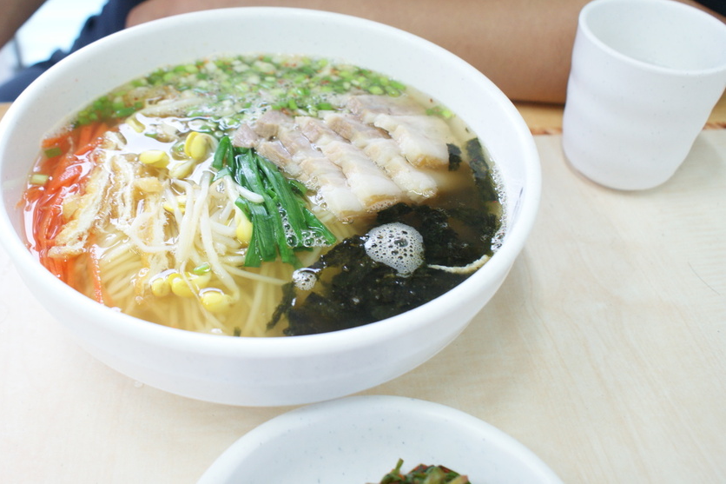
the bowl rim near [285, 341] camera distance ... 24 cm
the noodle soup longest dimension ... 20 cm
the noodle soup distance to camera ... 34 cm
